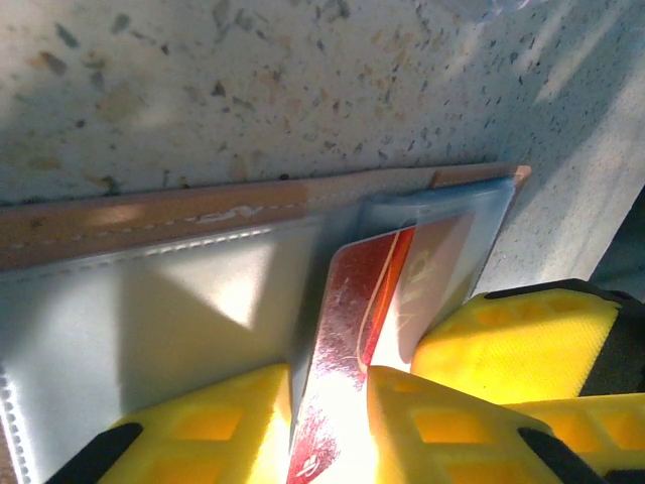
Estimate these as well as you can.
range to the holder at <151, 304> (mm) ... 61
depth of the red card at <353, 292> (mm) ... 86
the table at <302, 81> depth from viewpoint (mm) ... 65
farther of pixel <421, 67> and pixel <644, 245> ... pixel <644, 245>
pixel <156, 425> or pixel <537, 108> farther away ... pixel <537, 108>
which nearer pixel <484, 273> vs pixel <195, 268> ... pixel <195, 268>
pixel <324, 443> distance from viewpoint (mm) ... 114
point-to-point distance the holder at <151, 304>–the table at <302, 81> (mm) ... 43
